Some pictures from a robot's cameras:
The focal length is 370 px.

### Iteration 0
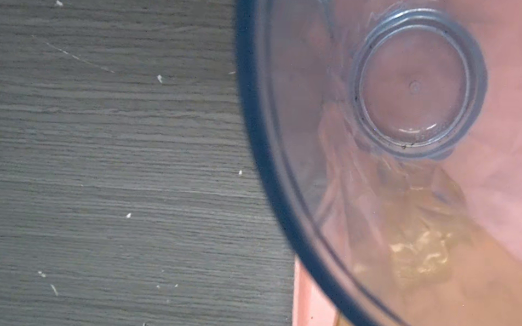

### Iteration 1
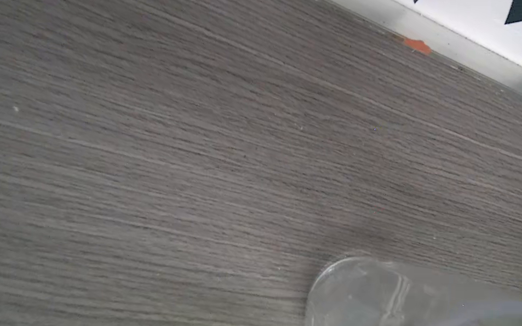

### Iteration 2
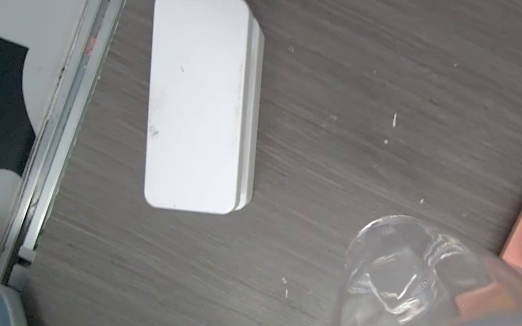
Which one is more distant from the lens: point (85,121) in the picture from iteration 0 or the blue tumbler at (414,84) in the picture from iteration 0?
point (85,121) in the picture from iteration 0

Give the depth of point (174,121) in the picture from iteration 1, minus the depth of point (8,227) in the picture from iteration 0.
-3.2 cm

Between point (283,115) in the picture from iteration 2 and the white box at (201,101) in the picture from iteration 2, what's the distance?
7.5 cm

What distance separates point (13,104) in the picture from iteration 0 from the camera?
21.9 cm

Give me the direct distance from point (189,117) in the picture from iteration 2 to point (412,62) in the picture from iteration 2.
18.0 cm

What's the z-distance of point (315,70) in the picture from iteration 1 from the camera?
22.2 cm

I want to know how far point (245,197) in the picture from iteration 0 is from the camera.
20.1 cm

